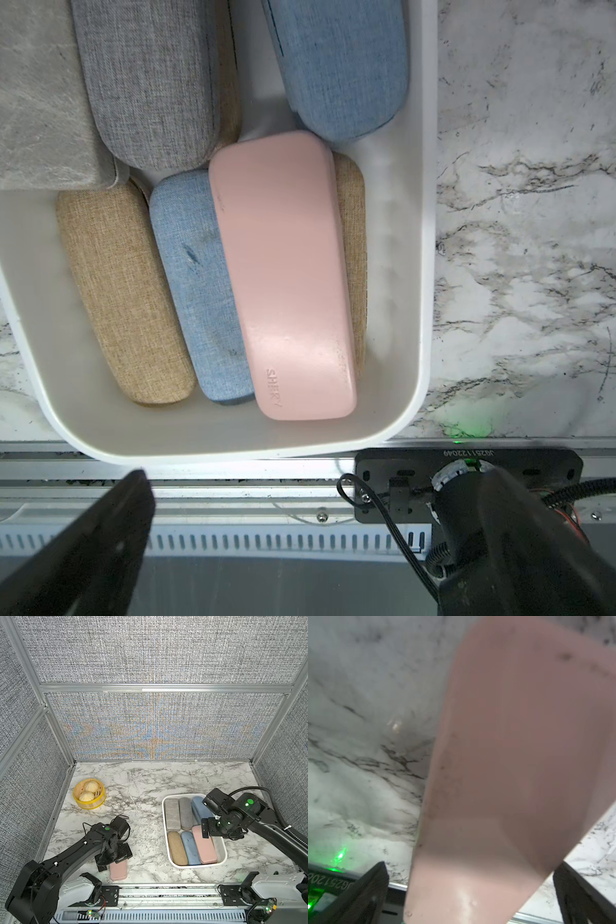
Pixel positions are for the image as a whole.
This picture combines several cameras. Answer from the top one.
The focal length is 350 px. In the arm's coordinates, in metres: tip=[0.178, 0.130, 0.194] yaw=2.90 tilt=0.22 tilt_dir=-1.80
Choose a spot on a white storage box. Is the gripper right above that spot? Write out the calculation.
White storage box: at (427, 266)
Going straight down, the gripper lands at: (321, 337)
Error right in the image ≈ 0.060 m
Error up in the image ≈ 0.042 m
Image right, in the arm's axes = (cos(yaw), sin(yaw)) = (cos(2.90), sin(2.90)) = (-0.971, 0.239)
Image up, in the arm's axes = (-sin(yaw), cos(yaw)) = (-0.239, -0.971)
Move = error right × image right + error up × image up = 0.060 × (-0.971, 0.239) + 0.042 × (-0.239, -0.971) = (-0.068, -0.026) m
New position = tip + move = (0.178, 0.130) + (-0.068, -0.026) = (0.110, 0.104) m
Length of the move = √((-0.068)² + (-0.026)²) = 0.073 m
Lined up (within 0.02 m)? 0.073 ≥ 0.02, so no
